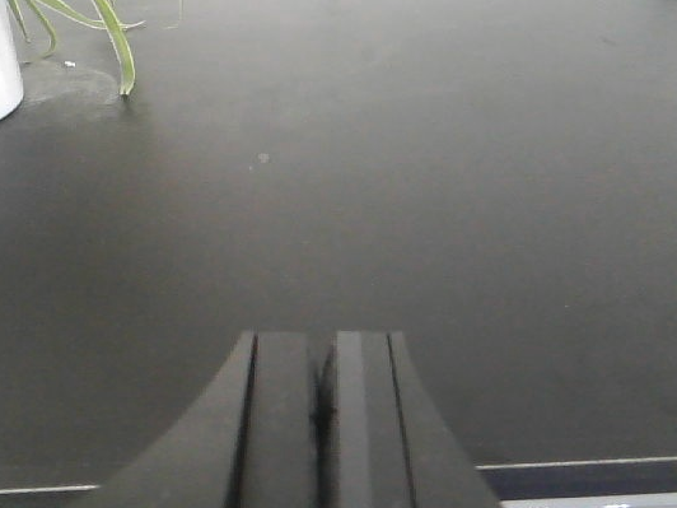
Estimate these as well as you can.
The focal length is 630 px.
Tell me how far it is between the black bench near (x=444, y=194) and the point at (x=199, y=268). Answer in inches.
The segment joining the black bench near (x=444, y=194) and the point at (x=199, y=268) has a length of 6.3 inches.
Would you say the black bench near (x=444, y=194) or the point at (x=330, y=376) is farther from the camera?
Depth comparison of the black bench near (x=444, y=194) and the point at (x=330, y=376): the farther is the black bench near (x=444, y=194).
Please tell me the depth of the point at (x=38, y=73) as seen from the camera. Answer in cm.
The depth of the point at (x=38, y=73) is 60.7 centimetres.
